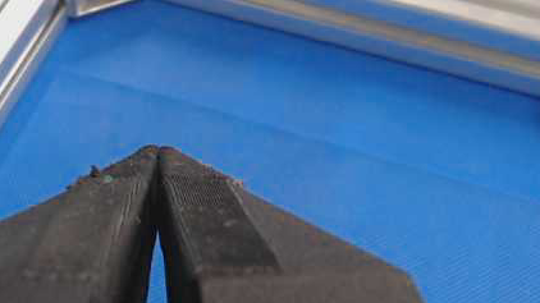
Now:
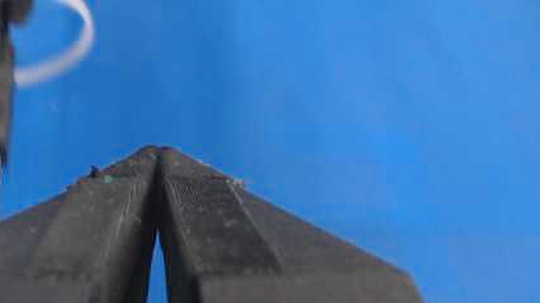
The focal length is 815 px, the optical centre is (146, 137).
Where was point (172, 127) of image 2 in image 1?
out of view
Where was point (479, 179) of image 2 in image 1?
out of view
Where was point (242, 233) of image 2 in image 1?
on the gripper
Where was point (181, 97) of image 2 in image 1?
out of view
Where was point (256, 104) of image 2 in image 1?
out of view
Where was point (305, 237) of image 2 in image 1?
on the gripper
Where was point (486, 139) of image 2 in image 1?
out of view
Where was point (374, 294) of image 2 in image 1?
on the gripper
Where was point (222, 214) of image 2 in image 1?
on the gripper
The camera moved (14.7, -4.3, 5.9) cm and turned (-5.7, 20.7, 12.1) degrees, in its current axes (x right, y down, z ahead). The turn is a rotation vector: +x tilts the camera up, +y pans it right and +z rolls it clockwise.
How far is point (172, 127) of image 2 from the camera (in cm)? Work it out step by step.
Match in image 1: out of view, so can't triangulate
Depth ≈ 30.7 cm
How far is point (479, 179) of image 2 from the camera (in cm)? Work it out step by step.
Match in image 1: out of view, so can't triangulate
Depth ≈ 32.0 cm
